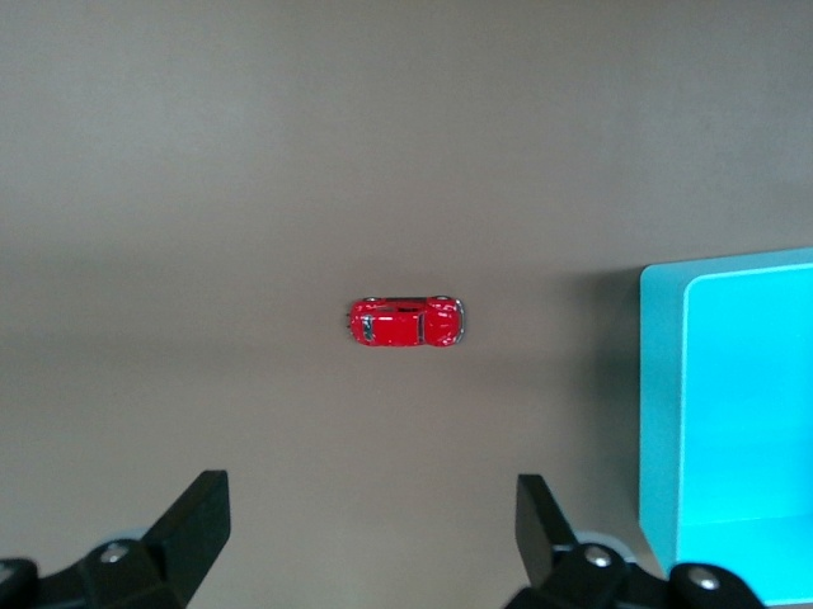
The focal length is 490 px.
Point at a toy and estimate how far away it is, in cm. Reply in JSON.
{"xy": [382, 322], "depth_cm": 46.4}
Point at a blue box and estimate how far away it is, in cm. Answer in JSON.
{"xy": [727, 322], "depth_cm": 48.8}
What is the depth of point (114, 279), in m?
0.485
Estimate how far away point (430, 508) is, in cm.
54.7
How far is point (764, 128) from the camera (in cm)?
44.4
